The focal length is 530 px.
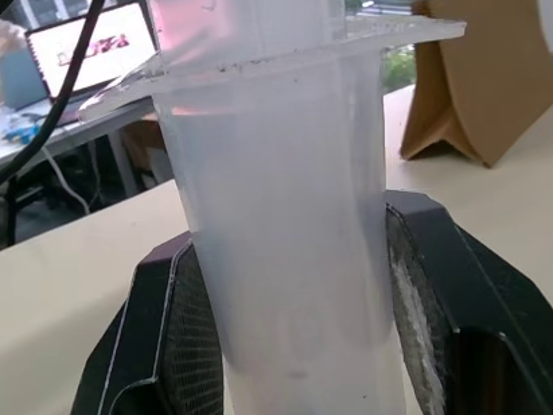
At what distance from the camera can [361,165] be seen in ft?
0.275

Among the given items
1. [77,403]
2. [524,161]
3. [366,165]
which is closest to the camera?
[77,403]

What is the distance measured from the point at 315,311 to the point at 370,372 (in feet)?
0.055

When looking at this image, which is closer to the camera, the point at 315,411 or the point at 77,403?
the point at 77,403

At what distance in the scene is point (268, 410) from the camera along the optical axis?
94 mm

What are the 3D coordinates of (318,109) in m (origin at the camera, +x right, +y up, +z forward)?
(0.006, 0.014, 0.078)

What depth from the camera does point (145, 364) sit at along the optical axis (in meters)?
0.063

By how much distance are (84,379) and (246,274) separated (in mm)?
31

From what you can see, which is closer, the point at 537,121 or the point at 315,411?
the point at 315,411

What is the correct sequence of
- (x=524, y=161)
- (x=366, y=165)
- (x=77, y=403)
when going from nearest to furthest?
(x=77, y=403)
(x=366, y=165)
(x=524, y=161)

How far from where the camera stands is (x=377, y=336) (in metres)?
0.091

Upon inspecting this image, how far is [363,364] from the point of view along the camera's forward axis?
92mm

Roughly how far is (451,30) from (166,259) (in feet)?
0.184

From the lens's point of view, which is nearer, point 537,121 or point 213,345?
point 213,345

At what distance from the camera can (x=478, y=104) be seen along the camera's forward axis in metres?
0.457

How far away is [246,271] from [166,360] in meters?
0.025

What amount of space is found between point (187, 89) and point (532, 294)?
0.054 m

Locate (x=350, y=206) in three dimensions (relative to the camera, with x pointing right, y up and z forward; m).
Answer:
(0.012, 0.000, 0.084)

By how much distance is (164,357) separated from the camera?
6.4cm

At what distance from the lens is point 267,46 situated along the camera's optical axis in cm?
7.7

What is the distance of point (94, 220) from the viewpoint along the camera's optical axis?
59.0 cm

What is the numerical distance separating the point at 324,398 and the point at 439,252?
3.6 cm

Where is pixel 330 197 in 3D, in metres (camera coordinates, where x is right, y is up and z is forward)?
(0.008, 0.002, 0.082)
